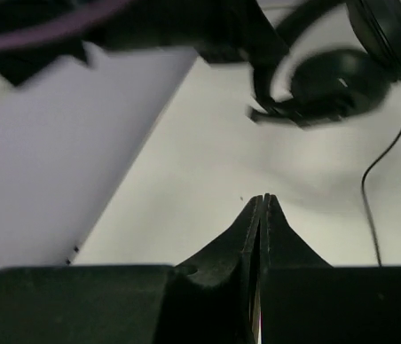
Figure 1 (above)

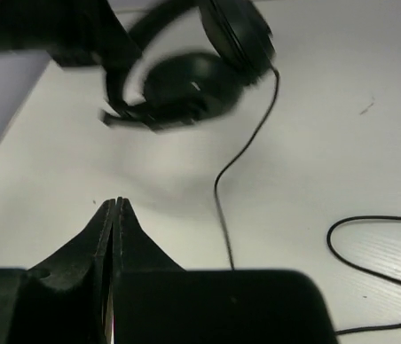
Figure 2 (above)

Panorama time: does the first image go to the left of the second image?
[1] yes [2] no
1
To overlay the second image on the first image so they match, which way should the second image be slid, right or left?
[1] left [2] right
2
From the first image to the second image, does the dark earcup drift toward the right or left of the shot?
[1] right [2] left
2
